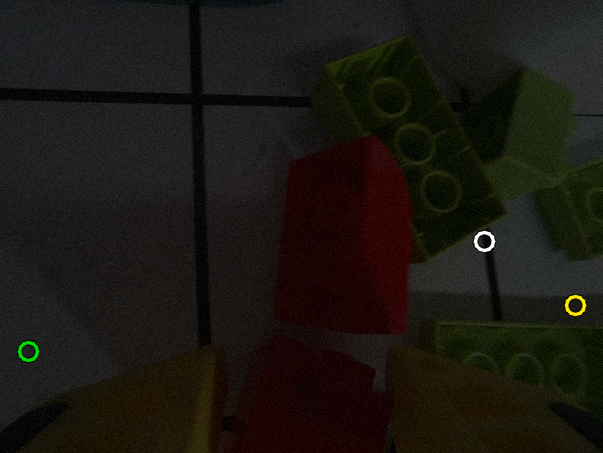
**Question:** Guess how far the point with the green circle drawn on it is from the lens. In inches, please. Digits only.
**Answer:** 3.9

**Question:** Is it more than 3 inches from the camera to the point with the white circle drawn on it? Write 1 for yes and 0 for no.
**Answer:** 1

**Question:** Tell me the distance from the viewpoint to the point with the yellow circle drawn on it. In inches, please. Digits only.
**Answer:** 5.4

